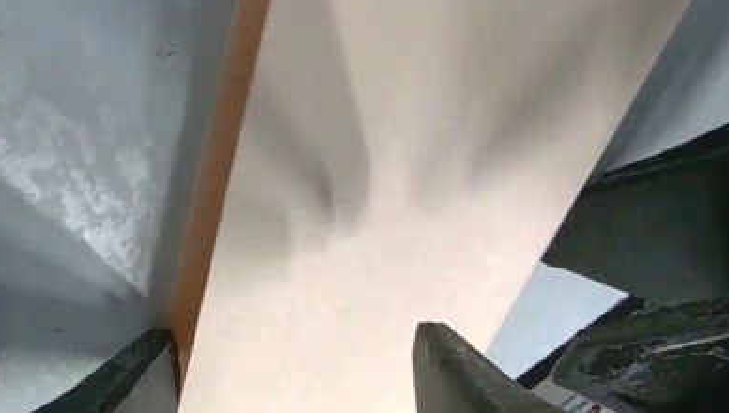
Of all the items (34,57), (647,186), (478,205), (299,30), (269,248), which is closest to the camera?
(34,57)

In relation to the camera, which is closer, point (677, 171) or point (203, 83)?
point (203, 83)

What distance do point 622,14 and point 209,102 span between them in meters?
0.094

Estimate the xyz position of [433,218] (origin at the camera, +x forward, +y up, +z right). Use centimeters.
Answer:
(17.5, -0.3, 1.4)

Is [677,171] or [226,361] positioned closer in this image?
[226,361]

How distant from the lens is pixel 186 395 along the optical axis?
0.160 meters

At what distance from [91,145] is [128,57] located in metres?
0.014

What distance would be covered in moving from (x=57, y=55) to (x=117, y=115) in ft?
0.045

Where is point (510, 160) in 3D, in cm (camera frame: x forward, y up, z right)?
(17.9, 1.0, 3.1)

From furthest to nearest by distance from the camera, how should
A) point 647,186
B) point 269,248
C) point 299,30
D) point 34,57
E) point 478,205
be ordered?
point 647,186 → point 478,205 → point 269,248 → point 299,30 → point 34,57

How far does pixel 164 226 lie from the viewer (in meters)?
0.127

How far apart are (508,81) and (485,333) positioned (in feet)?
0.327

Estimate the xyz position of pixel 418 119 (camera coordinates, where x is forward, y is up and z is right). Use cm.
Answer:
(14.8, 1.6, 0.9)

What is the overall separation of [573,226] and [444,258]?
0.041m

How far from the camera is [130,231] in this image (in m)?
0.122

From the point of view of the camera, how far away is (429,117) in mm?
150

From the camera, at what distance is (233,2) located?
0.107 m

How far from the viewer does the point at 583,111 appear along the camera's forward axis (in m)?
0.185

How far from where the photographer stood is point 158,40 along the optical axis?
4.06 inches

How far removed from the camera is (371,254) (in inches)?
6.65

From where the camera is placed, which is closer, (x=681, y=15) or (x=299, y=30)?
(x=299, y=30)

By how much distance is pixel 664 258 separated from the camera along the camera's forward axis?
21.5 cm

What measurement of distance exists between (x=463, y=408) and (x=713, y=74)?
6.39 inches
